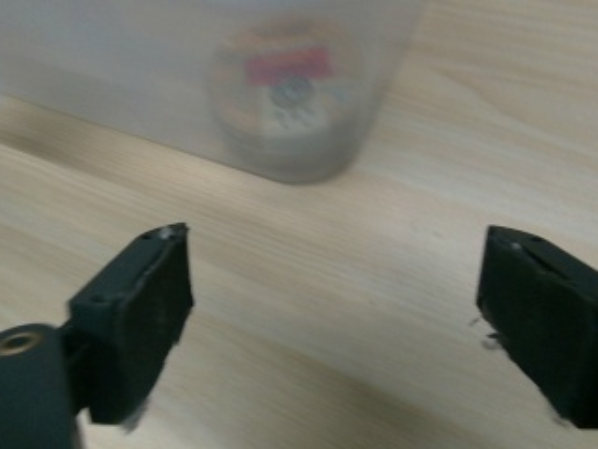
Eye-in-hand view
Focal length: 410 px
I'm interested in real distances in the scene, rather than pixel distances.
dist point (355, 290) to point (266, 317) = 3.6 centimeters
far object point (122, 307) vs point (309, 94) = Point (309, 94)
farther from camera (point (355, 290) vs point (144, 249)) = Point (355, 290)
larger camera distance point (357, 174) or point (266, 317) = Point (357, 174)
